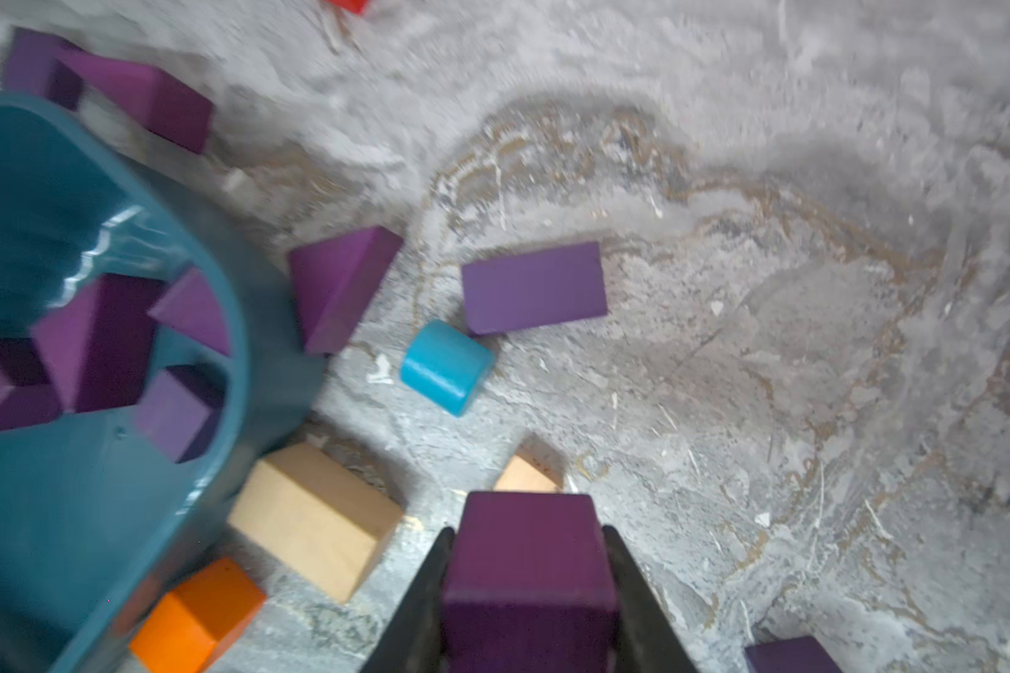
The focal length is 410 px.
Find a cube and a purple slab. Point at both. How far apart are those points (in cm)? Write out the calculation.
Cube: pixel (309, 511), depth ≈ 16.5 cm
Purple slab: pixel (540, 288), depth ≈ 17.2 cm
Difference in the image plane ≈ 12.6 cm
Depth difference = 17.2 - 16.5 = 0.7 cm
Total distance = √(difference in the image plane² + depth difference²) = √(12.6² + 0.7²) = 12.6 cm
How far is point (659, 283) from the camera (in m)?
0.182
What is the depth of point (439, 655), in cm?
7.4
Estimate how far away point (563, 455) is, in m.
0.183
